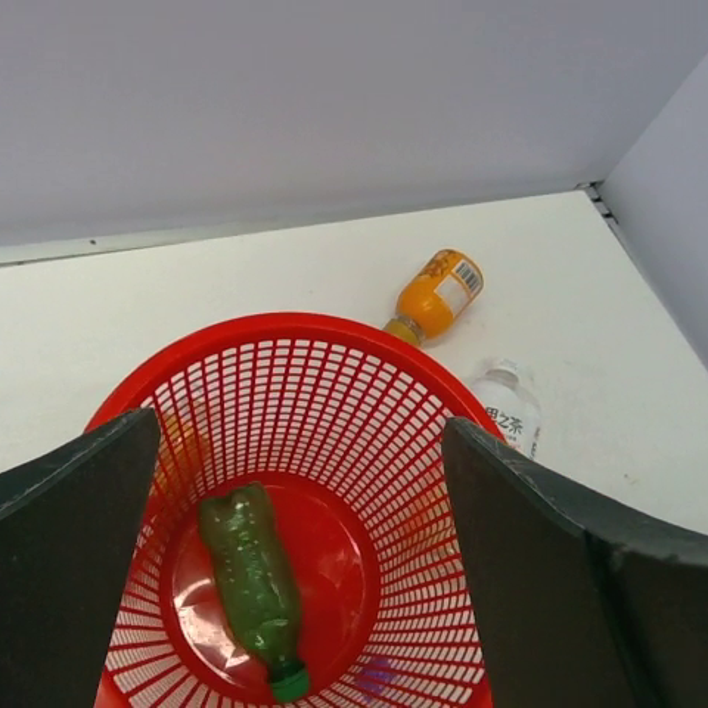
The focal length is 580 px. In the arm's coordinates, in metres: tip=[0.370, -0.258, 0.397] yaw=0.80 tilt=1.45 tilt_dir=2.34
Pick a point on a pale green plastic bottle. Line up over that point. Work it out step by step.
Pale green plastic bottle: at (258, 593)
Where the gripper would land: (222, 614)
Error right in the image ≈ 0.024 m
Error up in the image ≈ 0.012 m
Image right, in the arm's axes = (cos(yaw), sin(yaw)) = (cos(0.80), sin(0.80)) = (0.697, 0.717)
Image up, in the arm's axes = (-sin(yaw), cos(yaw)) = (-0.717, 0.697)
Move = error right · image right + error up · image up = 0.024 · (0.697, 0.717) + 0.012 · (-0.717, 0.697) = (0.008, 0.026) m
Goal = tip + move = (0.370, -0.258) + (0.008, 0.026) = (0.378, -0.232) m
Length of the move = √(0.008² + 0.026²) = 0.027 m
Lined up before the move (within 0.02 m)? 0.027 ≥ 0.02, so no
